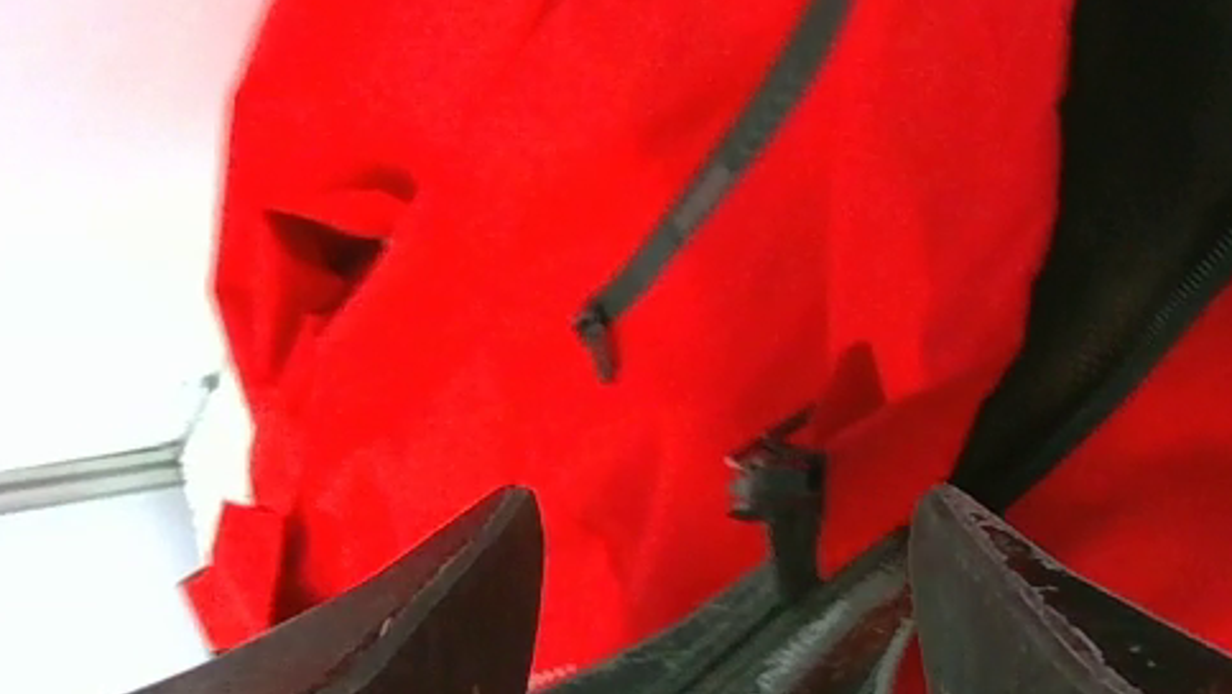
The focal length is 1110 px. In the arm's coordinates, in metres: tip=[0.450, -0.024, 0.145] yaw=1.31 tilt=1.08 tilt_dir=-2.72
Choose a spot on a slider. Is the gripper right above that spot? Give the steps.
Slider: pixel (779, 483)
Going straight down, the gripper lands at: (830, 488)
Error right in the image ~ 0.000 m
Error up in the image ~ 0.002 m
Image right, in the arm's axes = (cos(yaw), sin(yaw)) = (cos(1.31), sin(1.31)) = (0.258, 0.966)
Image up, in the arm's axes = (-sin(yaw), cos(yaw)) = (-0.966, 0.258)
Move = error right * image right + error up * image up = 0.000 * (0.258, 0.966) + 0.002 * (-0.966, 0.258) = (-0.002, 0.001) m
Target = tip + move = (0.450, -0.024) + (-0.002, 0.001) = (0.448, -0.023) m
Length of the move = sqrt((-0.002)**2 + 0.001**2) = 0.002 m
Lined up (within 0.02 m)? 0.002 < 0.02, so yes
